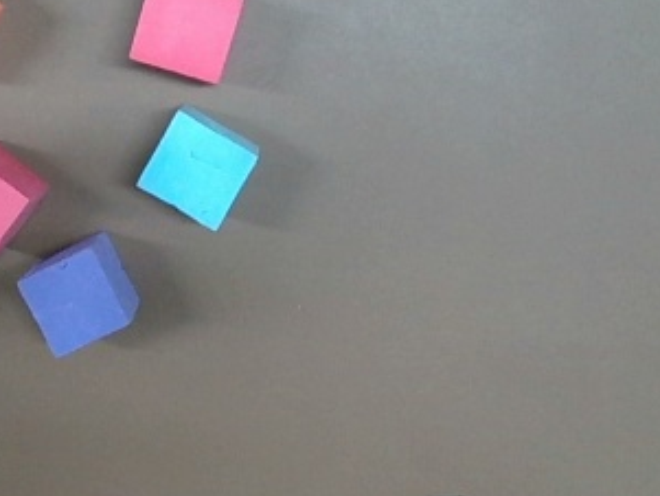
(1) Depth estimate for point (x=606, y=490), please.
[A] 501.7cm
[B] 133.7cm
[C] 69.0cm
[D] 259.0cm
Solution: [C]
(2) Say the depth of point (x=433, y=200).
[A] 62.6cm
[B] 29.8cm
Solution: [A]
(3) I'd like the distance from the camera to point (x=630, y=429).
[A] 39.3cm
[B] 68.0cm
[C] 117.4cm
Solution: [B]
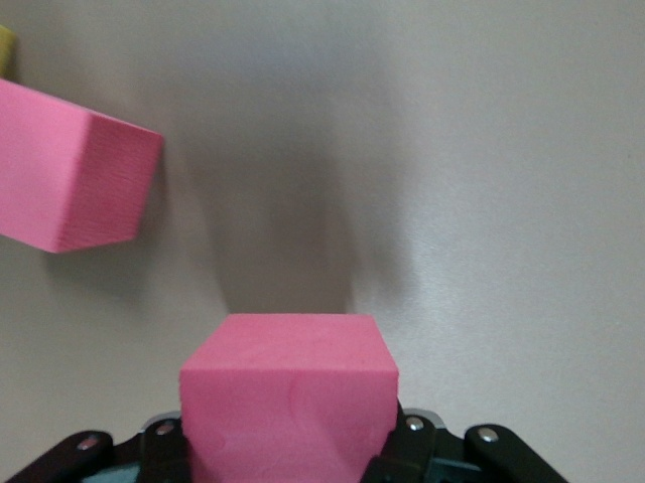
(4) Depth estimate for point (x=575, y=61), please.
[A] 86.8cm
[B] 18.8cm
[C] 40.4cm
Solution: [B]
(5) Say the depth of point (x=383, y=413).
[A] 10.8cm
[B] 5.5cm
Solution: [A]
(6) I'd like the distance from the camera to point (x=252, y=353).
[A] 8.1cm
[B] 17.3cm
[C] 11.9cm
Solution: [C]
